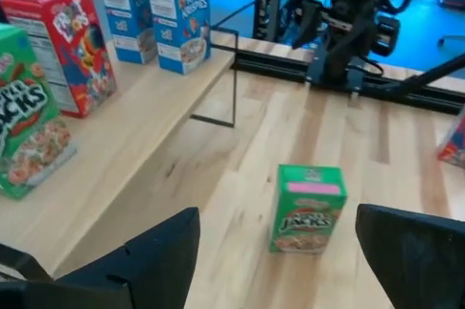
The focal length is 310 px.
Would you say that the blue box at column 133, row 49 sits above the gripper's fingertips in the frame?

yes

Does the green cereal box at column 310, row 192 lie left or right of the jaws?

right

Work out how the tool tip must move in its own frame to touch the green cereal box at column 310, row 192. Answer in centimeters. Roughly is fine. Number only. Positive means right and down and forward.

5, 8, 20

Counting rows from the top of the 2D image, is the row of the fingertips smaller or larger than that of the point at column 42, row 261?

smaller

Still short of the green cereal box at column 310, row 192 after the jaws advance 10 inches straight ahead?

no

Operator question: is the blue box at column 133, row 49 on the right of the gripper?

no

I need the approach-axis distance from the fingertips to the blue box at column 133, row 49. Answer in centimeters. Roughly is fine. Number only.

36

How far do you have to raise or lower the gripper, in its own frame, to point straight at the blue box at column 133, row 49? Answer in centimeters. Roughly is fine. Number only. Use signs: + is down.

-6

